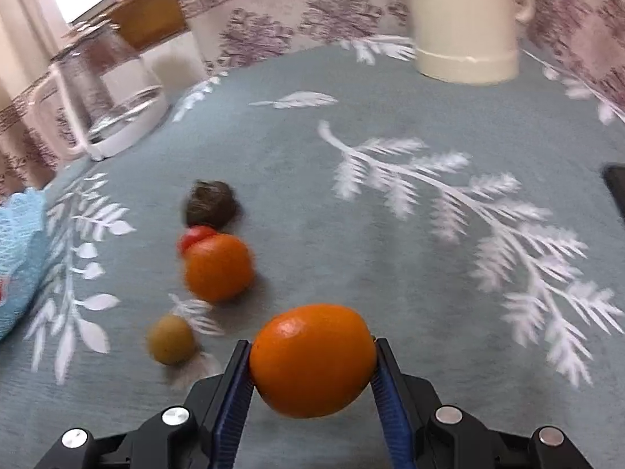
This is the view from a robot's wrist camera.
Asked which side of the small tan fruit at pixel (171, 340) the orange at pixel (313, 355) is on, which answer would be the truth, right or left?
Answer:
right
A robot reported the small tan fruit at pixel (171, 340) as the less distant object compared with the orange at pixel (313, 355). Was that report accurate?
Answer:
no
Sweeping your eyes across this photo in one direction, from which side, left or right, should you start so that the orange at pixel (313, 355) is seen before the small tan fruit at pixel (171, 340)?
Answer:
right
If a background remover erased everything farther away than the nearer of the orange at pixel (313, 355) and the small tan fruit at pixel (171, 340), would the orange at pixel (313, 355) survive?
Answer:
yes
